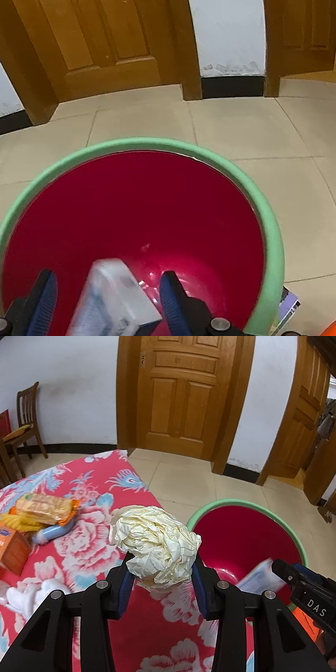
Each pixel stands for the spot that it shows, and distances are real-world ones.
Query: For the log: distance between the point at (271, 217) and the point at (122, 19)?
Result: approx. 136 centimetres
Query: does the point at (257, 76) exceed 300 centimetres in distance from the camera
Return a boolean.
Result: false
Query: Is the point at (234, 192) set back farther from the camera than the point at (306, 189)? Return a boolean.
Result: false
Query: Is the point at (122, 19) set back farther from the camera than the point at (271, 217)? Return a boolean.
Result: true
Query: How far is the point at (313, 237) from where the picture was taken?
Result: approx. 72 centimetres
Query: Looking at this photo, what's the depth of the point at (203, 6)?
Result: approx. 100 centimetres
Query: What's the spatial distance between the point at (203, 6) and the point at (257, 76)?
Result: approx. 45 centimetres
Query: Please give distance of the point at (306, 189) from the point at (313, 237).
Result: approx. 20 centimetres
